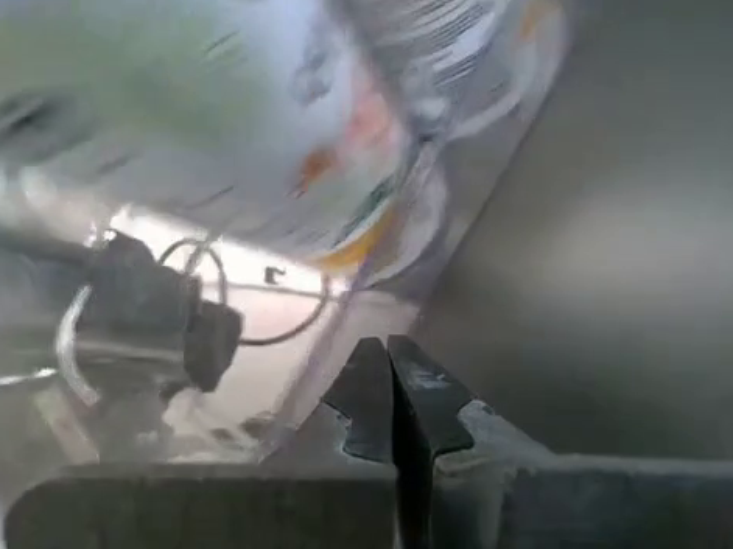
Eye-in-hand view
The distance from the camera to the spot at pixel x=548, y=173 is 0.17 m.
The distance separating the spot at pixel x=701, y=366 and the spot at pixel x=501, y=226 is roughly 0.07 m.
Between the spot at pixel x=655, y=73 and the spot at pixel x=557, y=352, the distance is 0.09 m.
